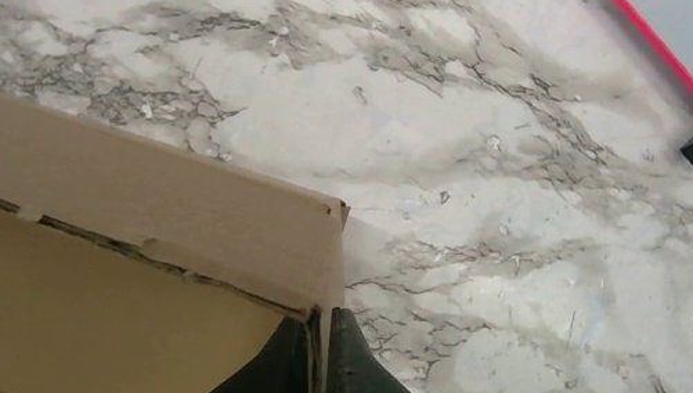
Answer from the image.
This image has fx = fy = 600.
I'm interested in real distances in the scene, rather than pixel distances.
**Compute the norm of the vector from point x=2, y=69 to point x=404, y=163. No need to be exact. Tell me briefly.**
Roughly 0.25 m.

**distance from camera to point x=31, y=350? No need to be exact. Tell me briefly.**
Somewhere near 0.33 m.

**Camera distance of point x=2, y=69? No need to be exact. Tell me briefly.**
Maybe 0.36 m.

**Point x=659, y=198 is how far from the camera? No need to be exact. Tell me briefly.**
It's roughly 0.37 m from the lens.

